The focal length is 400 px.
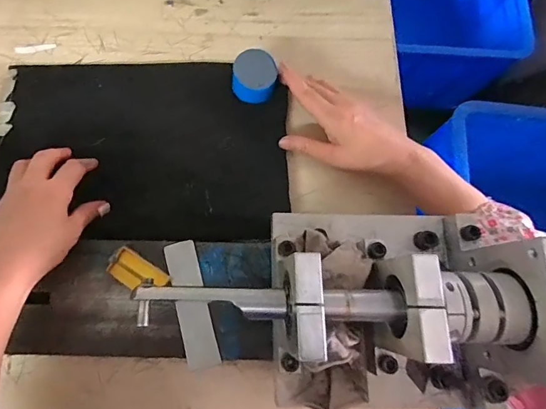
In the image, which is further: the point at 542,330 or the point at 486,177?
the point at 486,177

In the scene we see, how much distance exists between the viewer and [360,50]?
0.493m

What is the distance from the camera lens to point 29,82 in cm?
42.3

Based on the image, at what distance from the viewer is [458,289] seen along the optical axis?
0.269 m

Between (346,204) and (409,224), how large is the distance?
95 mm

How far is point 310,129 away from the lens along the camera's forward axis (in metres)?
0.459

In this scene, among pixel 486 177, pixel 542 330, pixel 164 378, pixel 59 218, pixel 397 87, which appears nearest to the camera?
pixel 542 330

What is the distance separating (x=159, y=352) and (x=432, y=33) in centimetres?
118.5

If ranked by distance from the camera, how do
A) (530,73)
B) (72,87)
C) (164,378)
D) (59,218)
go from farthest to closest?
(530,73) > (72,87) > (164,378) > (59,218)

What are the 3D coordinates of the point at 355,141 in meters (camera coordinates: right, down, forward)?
(0.079, -0.065, 0.406)

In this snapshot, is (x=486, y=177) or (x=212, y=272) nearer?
(x=212, y=272)

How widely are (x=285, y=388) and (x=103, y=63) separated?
0.391m

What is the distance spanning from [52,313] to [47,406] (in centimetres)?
9.3

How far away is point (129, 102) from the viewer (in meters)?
0.437

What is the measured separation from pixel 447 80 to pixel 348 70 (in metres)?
0.761

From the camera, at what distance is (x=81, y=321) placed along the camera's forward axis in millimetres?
350

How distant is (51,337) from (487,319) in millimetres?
337

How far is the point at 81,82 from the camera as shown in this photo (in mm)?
435

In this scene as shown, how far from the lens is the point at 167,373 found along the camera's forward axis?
0.392 m

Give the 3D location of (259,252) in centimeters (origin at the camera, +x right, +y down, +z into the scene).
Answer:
(-1.5, 4.2, 38.0)

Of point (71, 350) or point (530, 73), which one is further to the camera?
point (530, 73)

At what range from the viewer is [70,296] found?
353mm

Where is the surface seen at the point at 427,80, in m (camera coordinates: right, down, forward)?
(0.428, -0.355, 1.156)
